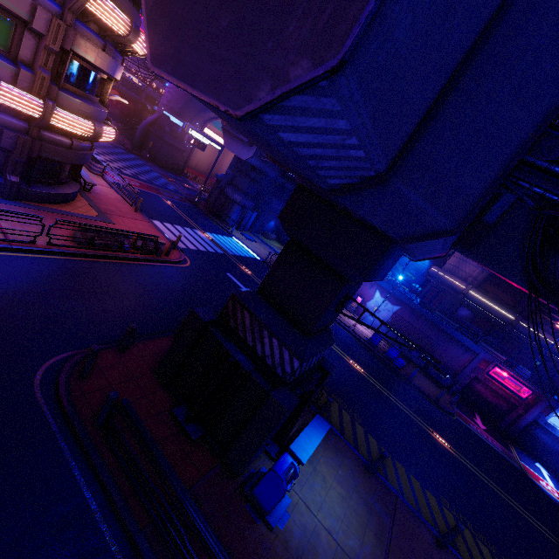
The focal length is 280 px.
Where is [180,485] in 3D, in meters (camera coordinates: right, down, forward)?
(-1.94, 4.03, 5.48)

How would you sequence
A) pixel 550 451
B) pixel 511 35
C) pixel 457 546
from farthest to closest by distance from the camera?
pixel 550 451 → pixel 457 546 → pixel 511 35

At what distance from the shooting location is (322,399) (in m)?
13.4

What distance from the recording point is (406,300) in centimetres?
2778

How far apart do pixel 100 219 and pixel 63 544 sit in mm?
15184

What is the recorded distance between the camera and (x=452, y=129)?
4742 millimetres

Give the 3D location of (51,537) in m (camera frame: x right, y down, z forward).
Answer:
(-4.09, 4.62, 5.00)

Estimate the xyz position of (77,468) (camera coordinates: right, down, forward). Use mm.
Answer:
(-4369, 4086, 6039)

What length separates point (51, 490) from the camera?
552 centimetres

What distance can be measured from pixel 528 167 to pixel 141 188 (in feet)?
94.7

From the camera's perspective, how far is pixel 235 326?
838cm

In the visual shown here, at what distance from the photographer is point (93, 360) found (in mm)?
7410

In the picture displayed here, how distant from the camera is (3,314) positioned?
813 cm

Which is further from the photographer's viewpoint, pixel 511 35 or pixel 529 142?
pixel 529 142

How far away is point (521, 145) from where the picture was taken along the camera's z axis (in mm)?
5062

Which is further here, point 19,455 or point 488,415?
point 488,415

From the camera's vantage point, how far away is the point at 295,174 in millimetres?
5652

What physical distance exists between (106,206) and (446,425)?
2692 cm

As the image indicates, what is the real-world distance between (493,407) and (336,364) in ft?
60.5

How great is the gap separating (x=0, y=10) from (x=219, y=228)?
2105 centimetres

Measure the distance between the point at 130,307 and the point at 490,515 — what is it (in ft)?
61.3

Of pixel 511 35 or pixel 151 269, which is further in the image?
pixel 151 269

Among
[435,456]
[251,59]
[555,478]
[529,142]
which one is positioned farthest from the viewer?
[555,478]
